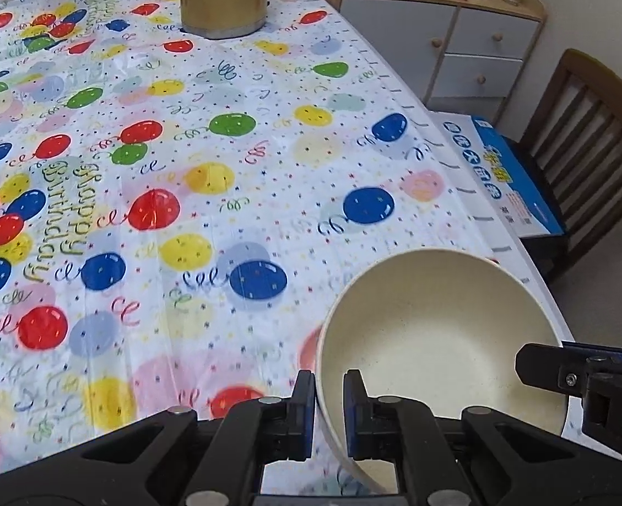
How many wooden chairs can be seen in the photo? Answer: One
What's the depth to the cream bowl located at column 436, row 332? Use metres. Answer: Maybe 0.18 meters.
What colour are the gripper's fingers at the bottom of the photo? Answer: Black
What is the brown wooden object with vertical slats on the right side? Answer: A chair
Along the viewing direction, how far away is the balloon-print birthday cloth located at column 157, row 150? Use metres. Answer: The camera is 0.41 meters from the balloon-print birthday cloth located at column 157, row 150.
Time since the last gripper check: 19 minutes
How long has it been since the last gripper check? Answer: 19 minutes
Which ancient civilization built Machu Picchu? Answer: The Inca
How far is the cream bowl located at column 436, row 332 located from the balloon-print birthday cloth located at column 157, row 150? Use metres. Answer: Around 0.35 meters, point to point.
